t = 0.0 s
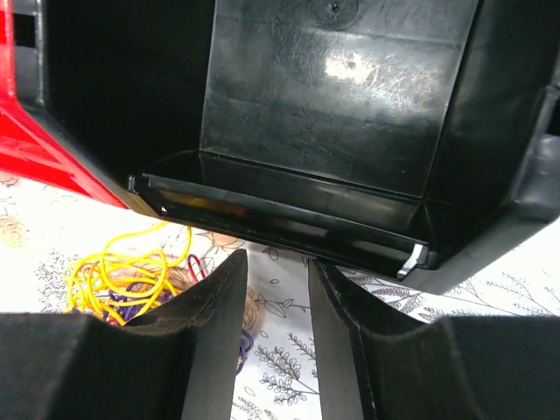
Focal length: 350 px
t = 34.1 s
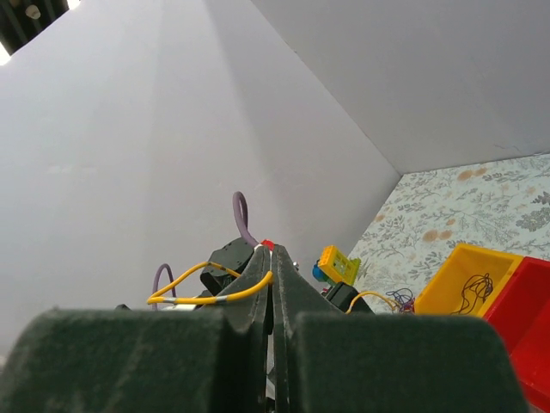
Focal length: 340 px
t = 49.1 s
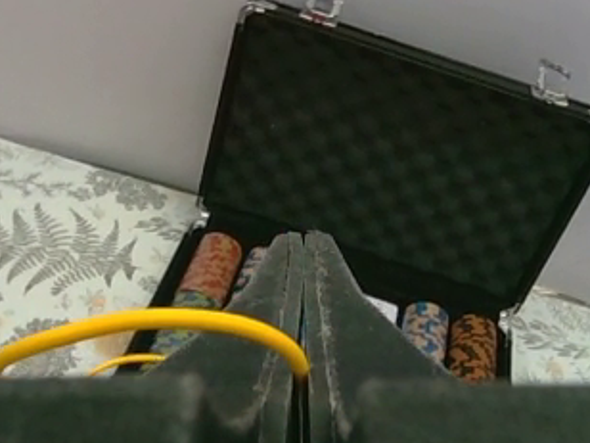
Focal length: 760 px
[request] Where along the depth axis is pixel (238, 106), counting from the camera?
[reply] 0.611 meters.
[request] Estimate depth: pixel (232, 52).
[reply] 0.578 meters.
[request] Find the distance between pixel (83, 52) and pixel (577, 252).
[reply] 0.499 meters.
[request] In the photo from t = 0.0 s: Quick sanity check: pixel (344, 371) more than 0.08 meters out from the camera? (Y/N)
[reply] N.
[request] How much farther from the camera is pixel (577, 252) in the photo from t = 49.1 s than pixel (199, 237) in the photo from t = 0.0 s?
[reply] 0.560 meters.
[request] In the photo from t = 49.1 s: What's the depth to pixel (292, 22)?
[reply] 0.551 meters.
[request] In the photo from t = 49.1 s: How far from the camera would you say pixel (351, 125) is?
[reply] 0.602 meters.
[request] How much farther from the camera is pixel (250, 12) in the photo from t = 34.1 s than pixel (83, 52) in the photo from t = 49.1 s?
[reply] 0.263 meters.
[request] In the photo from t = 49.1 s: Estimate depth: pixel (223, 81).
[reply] 0.597 meters.
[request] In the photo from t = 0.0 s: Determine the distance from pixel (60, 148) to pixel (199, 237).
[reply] 0.080 meters.
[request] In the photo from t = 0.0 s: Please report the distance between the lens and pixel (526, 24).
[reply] 0.081 meters.
